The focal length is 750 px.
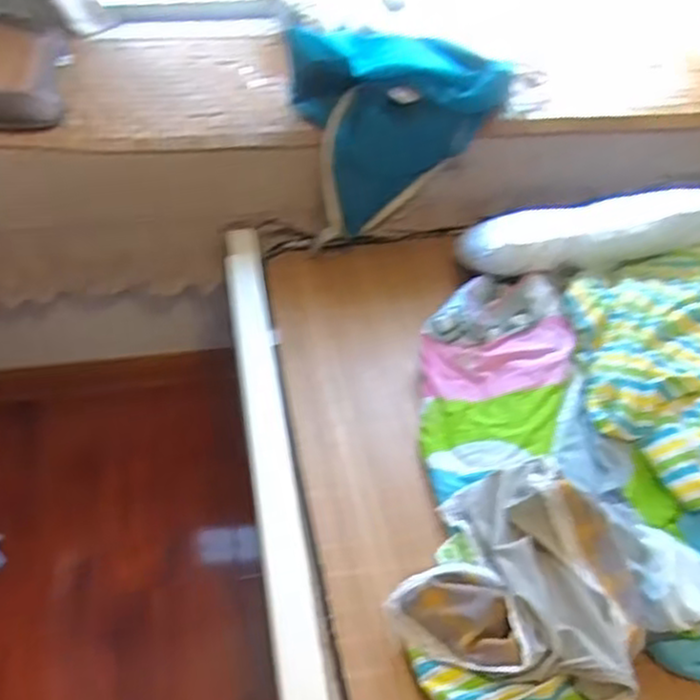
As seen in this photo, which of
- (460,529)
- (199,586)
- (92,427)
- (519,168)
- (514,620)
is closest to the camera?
(514,620)

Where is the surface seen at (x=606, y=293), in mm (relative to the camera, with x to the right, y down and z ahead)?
(455, -100, 1351)

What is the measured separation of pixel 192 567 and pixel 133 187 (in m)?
0.80

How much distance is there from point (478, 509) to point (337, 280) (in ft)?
2.15

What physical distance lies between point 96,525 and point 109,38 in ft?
3.75

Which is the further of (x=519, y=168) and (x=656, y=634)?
(x=519, y=168)

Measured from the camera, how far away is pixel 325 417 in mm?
1284

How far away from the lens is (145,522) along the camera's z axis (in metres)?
1.65

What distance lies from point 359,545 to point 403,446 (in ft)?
0.69

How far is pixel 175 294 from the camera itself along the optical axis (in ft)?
5.67

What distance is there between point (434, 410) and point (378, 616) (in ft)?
1.27

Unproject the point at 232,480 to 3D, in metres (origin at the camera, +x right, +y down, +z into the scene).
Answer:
(-0.266, 0.295, 1.682)

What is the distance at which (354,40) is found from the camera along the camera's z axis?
1.54 m

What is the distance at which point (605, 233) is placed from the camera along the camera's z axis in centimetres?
136.4

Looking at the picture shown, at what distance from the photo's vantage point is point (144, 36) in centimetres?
182.6

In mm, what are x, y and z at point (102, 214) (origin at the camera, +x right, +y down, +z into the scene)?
(-514, -281, 1564)

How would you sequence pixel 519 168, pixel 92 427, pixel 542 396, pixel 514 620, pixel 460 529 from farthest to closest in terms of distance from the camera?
pixel 519 168, pixel 92 427, pixel 542 396, pixel 460 529, pixel 514 620

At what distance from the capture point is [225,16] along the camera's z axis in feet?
6.20

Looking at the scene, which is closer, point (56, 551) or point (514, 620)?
point (514, 620)

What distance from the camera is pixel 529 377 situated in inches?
50.26

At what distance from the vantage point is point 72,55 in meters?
1.73

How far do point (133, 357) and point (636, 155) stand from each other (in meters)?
1.43
